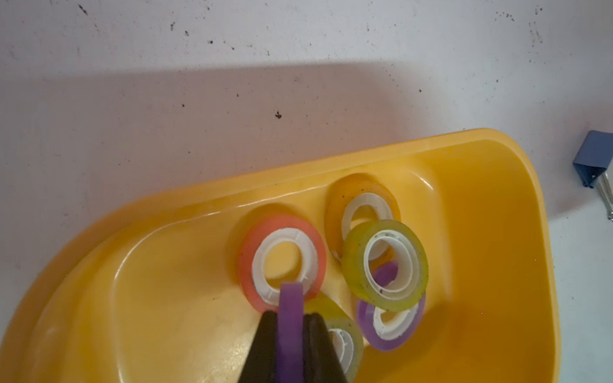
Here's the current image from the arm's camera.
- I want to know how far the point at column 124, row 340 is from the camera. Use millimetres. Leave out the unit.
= 142
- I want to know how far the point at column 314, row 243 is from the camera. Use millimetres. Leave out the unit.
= 177
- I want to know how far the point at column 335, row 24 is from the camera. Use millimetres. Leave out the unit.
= 186
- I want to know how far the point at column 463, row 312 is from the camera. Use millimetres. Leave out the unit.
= 232
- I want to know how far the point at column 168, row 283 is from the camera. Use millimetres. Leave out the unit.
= 150
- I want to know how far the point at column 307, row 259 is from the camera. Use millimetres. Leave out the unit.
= 179
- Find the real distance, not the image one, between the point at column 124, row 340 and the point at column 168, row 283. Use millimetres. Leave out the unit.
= 30
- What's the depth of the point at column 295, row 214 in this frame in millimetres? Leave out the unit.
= 179
